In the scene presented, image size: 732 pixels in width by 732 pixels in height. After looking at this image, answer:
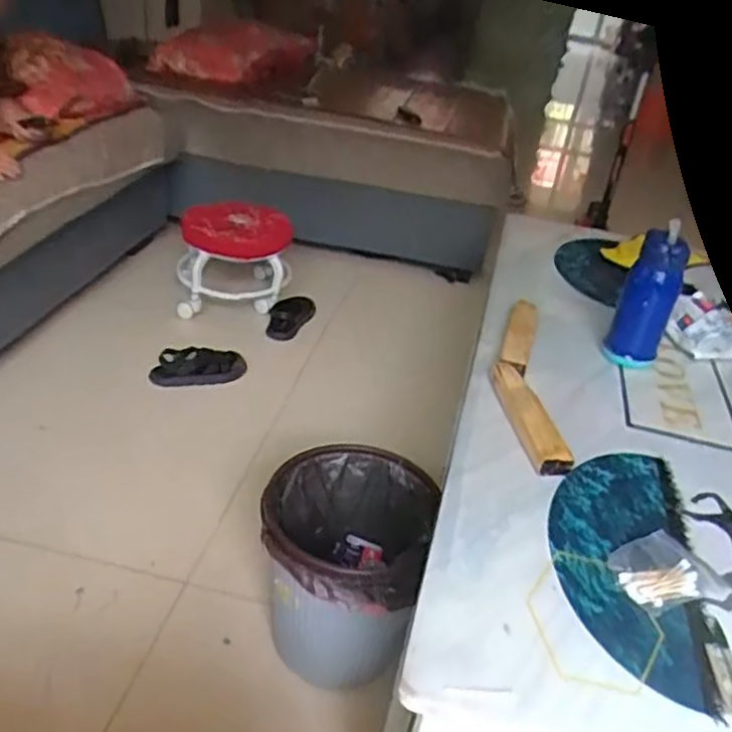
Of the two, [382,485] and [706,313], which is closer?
[382,485]

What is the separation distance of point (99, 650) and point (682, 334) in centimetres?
105.5

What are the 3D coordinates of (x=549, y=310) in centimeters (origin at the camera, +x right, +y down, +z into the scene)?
(33.4, -10.1, 126.9)

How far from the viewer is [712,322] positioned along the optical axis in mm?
1144

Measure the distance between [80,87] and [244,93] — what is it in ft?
2.90

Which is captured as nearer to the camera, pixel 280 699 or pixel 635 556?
pixel 635 556

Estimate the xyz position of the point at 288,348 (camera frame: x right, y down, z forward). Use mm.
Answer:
(-198, -45, 1770)

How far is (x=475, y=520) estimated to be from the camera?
757mm

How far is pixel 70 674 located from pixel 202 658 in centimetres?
18.2

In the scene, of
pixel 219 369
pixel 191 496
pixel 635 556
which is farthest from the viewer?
pixel 219 369

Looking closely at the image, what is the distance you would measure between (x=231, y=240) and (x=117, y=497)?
0.72 meters

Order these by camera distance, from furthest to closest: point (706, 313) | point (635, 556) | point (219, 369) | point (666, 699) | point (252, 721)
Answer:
point (219, 369), point (706, 313), point (252, 721), point (635, 556), point (666, 699)

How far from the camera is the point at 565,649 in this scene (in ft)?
2.08

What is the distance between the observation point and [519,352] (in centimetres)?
102.7

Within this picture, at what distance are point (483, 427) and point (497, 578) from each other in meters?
0.26

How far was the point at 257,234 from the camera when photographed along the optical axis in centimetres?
182.1

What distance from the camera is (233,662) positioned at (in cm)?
102.8

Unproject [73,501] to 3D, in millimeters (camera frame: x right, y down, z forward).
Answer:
(-575, 266, 1375)

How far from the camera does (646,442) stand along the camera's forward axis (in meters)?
0.93

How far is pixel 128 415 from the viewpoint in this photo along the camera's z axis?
5.137ft

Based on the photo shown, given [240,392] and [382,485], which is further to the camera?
[240,392]

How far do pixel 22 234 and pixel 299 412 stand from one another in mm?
658

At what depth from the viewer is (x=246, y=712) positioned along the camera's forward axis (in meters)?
0.97
